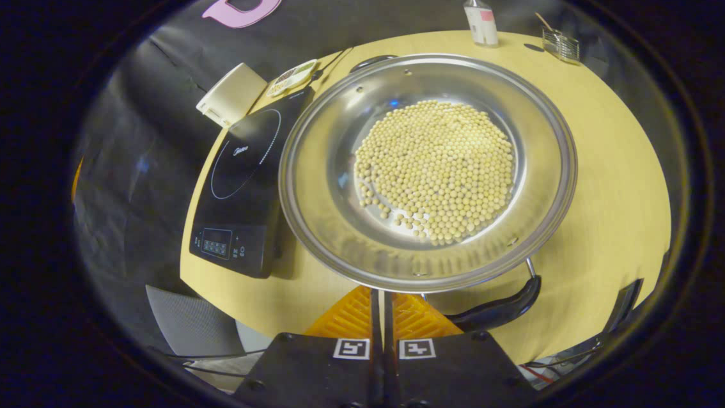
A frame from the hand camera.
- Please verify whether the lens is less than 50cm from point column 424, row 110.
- yes
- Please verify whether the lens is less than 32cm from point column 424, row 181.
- yes
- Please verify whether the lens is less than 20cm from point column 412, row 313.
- yes
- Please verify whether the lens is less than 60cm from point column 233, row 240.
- yes
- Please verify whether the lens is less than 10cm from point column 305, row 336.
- yes
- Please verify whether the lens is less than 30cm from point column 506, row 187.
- yes
